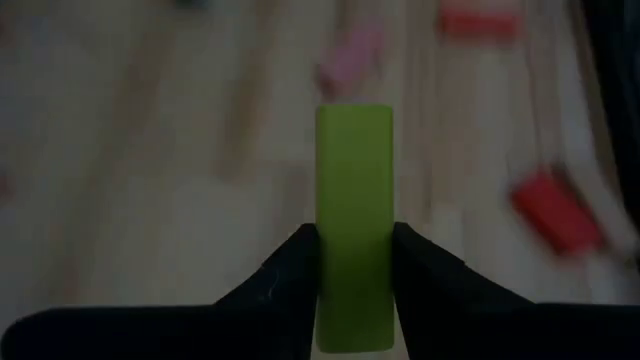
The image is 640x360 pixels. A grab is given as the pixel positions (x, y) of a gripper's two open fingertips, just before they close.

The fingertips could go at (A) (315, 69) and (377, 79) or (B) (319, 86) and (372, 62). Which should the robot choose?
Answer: A

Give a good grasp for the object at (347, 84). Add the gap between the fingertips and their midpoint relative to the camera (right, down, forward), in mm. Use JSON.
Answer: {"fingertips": [[321, 53], [383, 83]], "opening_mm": 61, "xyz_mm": [25, -98, 281]}

